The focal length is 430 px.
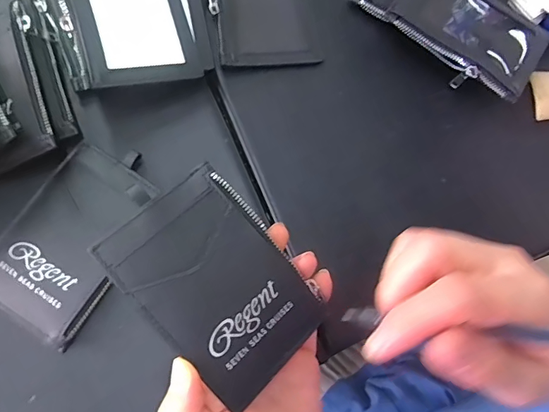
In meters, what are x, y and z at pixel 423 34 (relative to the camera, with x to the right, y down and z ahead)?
(0.103, -0.119, 0.294)

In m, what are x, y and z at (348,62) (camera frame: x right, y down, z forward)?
(0.054, -0.104, 0.308)

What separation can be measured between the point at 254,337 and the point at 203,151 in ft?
0.438

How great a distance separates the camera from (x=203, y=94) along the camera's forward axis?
30.2 cm

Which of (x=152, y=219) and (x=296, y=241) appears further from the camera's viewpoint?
(x=296, y=241)

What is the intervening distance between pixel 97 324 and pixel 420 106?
264 millimetres

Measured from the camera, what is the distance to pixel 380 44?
31.2 centimetres

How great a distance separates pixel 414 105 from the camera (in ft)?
1.017

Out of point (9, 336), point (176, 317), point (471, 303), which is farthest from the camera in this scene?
point (9, 336)

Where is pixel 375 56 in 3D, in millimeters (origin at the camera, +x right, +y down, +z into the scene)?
(74, -110, 311)

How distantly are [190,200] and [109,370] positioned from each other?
119 millimetres

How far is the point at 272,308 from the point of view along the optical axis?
0.224 metres

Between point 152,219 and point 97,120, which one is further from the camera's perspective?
point 97,120

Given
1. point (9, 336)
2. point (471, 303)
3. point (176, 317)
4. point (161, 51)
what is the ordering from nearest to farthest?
point (471, 303), point (176, 317), point (9, 336), point (161, 51)

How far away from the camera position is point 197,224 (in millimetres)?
222

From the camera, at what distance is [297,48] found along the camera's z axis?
0.312 metres

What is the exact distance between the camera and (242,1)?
1.010 ft

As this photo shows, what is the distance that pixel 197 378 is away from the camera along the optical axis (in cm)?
20.6

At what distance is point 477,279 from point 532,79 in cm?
21.4

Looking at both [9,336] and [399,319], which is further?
[9,336]

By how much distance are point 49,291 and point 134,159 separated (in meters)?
0.094

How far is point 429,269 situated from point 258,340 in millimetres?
93

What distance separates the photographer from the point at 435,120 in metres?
0.315
